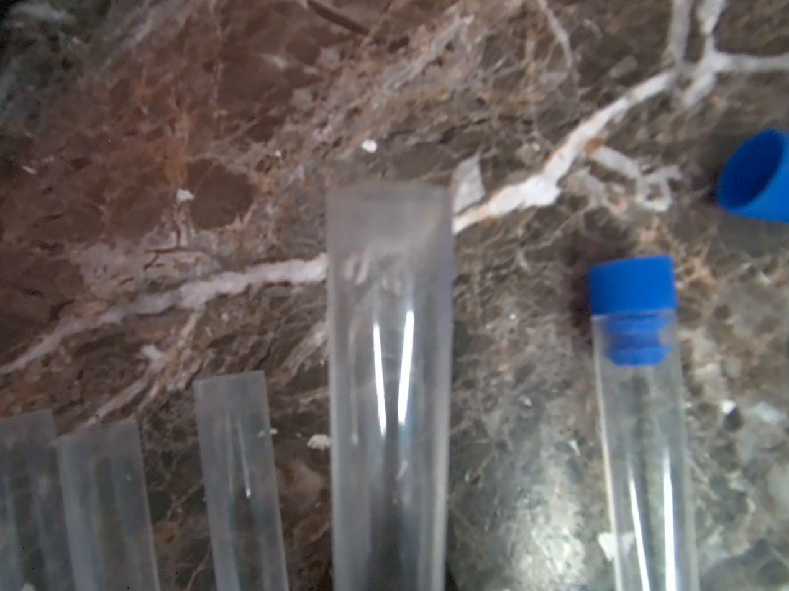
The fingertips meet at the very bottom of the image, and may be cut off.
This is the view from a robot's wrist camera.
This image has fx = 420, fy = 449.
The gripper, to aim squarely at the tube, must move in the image up.
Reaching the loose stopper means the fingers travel eighty millimetres right, seventy-six millimetres up and twenty-two millimetres forward.
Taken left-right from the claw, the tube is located sixty-one millimetres right.
